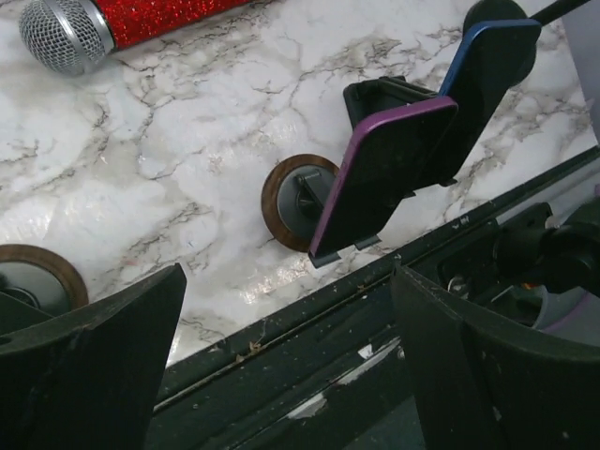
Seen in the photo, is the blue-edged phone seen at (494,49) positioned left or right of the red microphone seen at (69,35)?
right

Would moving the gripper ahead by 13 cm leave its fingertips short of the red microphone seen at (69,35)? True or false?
true

